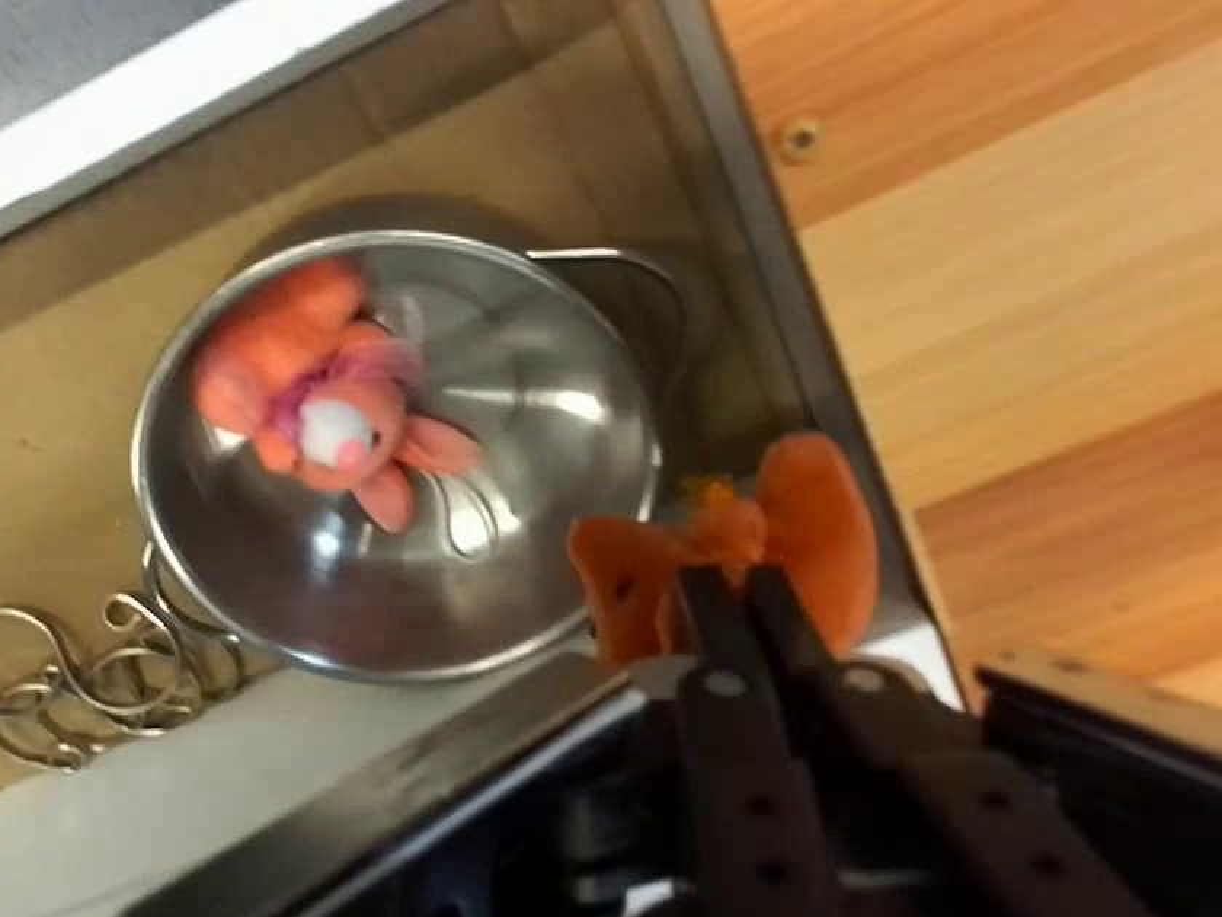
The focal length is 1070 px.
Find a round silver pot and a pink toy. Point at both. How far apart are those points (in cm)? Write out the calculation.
Round silver pot: at (338, 612), depth ≈ 27.4 cm
Pink toy: at (316, 383), depth ≈ 25.8 cm
Difference across the image ≈ 5.7 cm
Depth difference = 27.4 - 25.8 = 1.6 cm
Straight-line distance = √(difference across the image² + depth difference²) = √(5.7² + 1.6²) = 5.9 cm
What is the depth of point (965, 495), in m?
0.202
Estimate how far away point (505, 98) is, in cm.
25.2
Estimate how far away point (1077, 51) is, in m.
0.169
